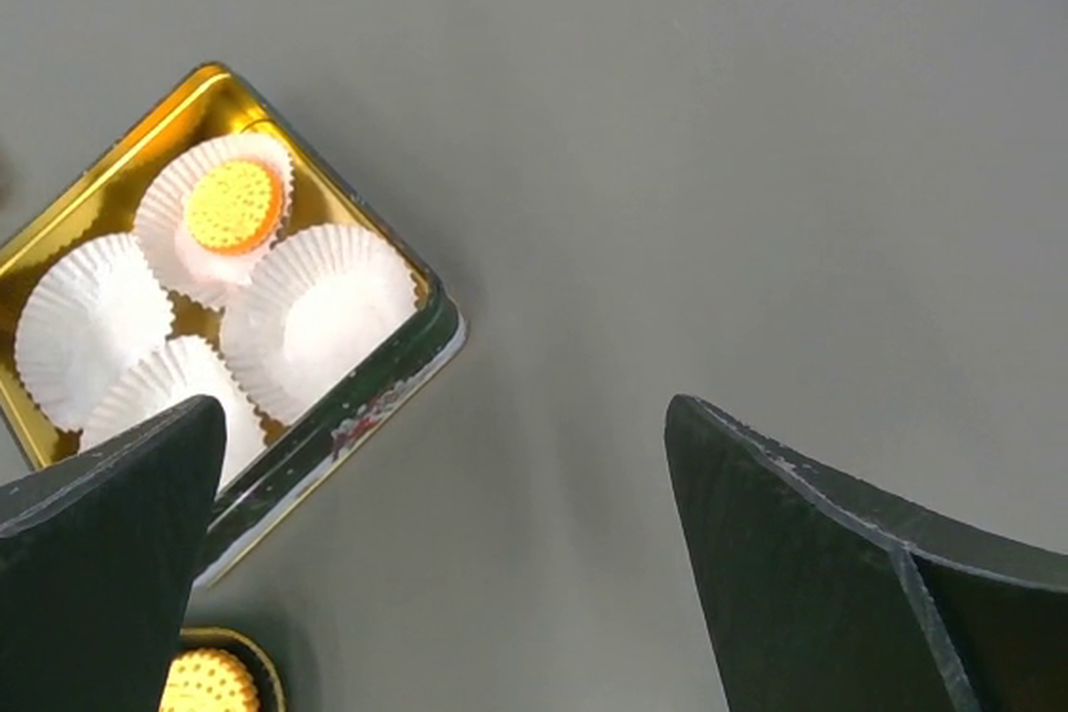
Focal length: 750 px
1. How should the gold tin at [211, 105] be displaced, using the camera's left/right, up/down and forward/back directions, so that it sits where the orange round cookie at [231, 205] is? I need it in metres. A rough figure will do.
right 0.01 metres, down 0.05 metres, back 0.00 metres
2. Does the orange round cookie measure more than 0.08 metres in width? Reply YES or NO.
NO
